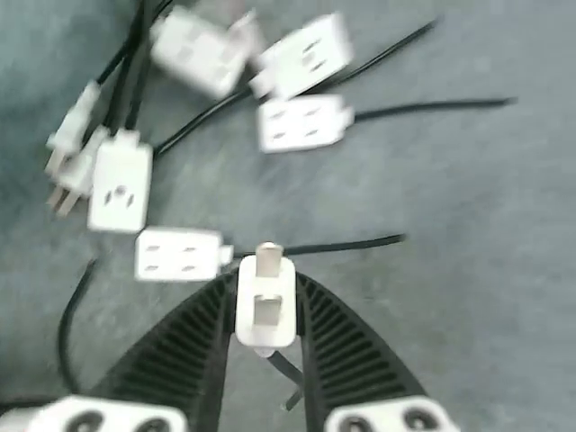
From the image, estimate how long the white plastic outlet block at x=194, y=49 really is.
a: 3 inches
b: 2 inches

b: 2 inches

How far is the white plastic outlet block at x=194, y=49 from where the picture was taken?
a: 3 inches
b: 17 inches
c: 5 inches
d: 9 inches

d: 9 inches

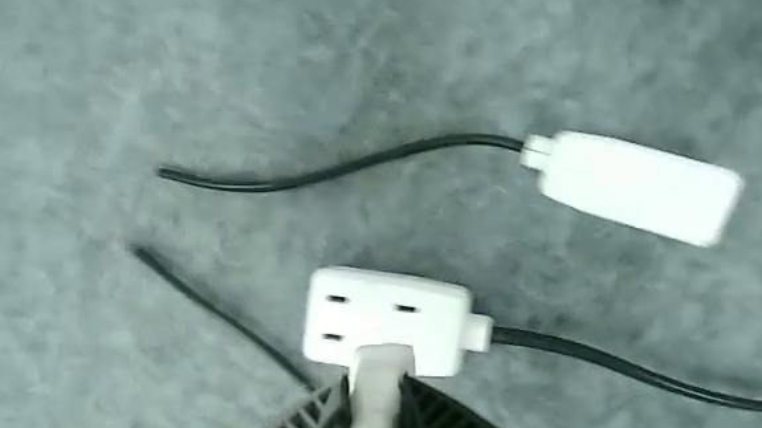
From the image, estimate how long the small white plug at x=669, y=195 really is.
a: 2 inches
b: 4 inches

a: 2 inches

How far is the small white plug at x=669, y=195 from where the picture was taken?
a: 6 inches
b: 4 inches
c: 2 inches

a: 6 inches

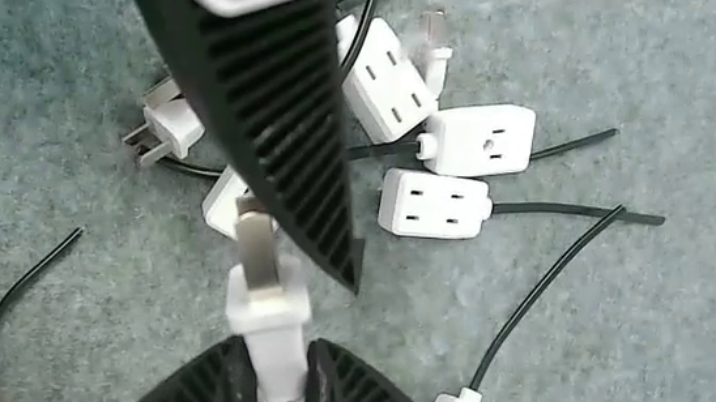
How far is the plug at x=422, y=204 from where the picture was taken?
a: 78 inches
b: 21 inches
c: 41 inches
d: 11 inches

d: 11 inches

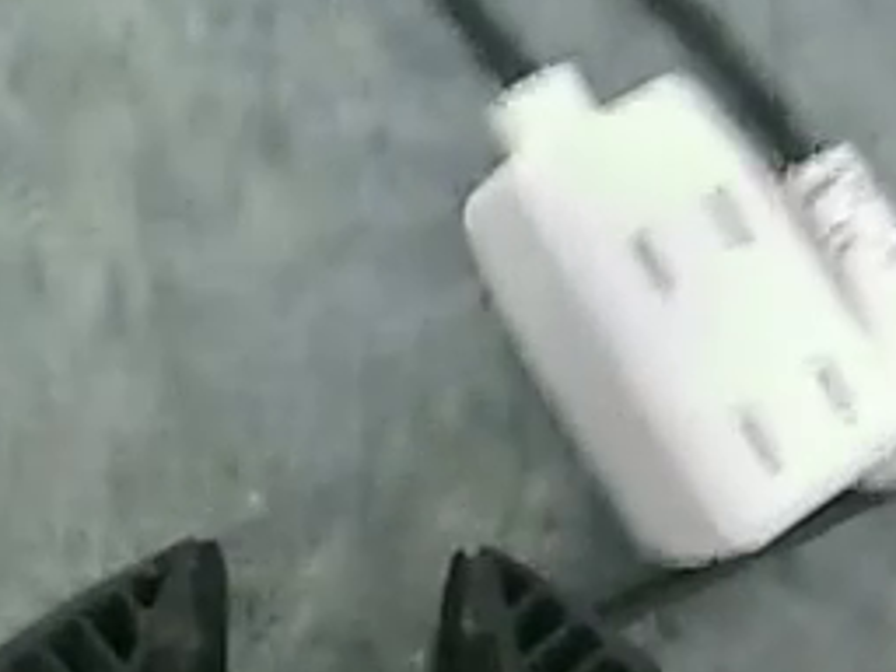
How far is the white adapter at x=694, y=348 from where the picture was taken?
a: 7 inches
b: 16 inches
c: 10 inches

a: 7 inches

